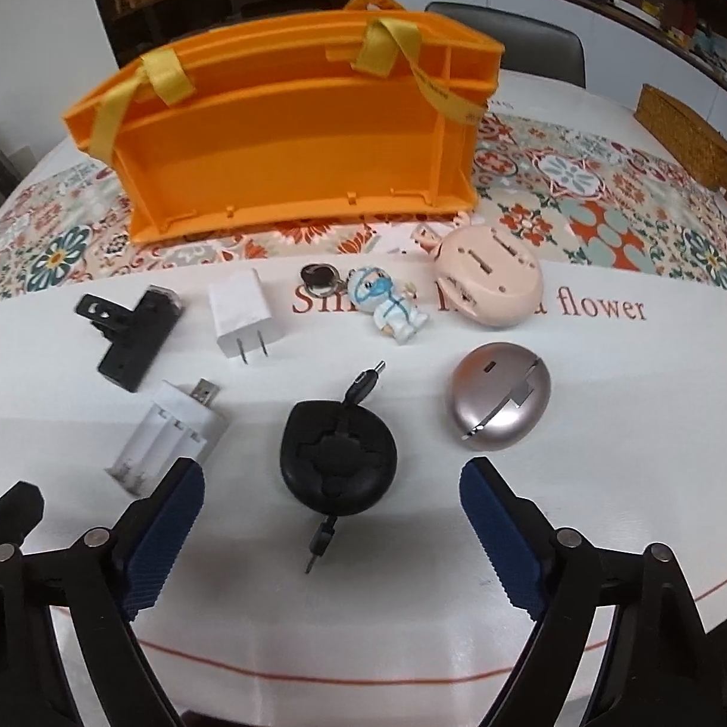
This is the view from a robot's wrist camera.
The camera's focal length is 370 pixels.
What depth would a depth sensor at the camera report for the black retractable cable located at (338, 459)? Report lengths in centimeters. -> 16.2 cm
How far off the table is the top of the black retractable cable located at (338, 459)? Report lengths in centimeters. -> 2.4 cm
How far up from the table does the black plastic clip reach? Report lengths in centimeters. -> 4.4 cm
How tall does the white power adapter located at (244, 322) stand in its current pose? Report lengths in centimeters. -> 2.3 cm
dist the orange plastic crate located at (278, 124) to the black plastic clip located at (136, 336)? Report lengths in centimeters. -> 16.4 cm
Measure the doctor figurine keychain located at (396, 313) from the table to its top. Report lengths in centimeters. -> 2.6 cm
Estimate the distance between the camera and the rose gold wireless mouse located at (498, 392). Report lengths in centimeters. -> 16.3 cm
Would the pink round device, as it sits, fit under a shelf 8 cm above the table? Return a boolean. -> True
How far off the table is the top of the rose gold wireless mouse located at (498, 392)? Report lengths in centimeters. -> 3.0 cm
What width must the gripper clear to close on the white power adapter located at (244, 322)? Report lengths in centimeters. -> 3.4 cm
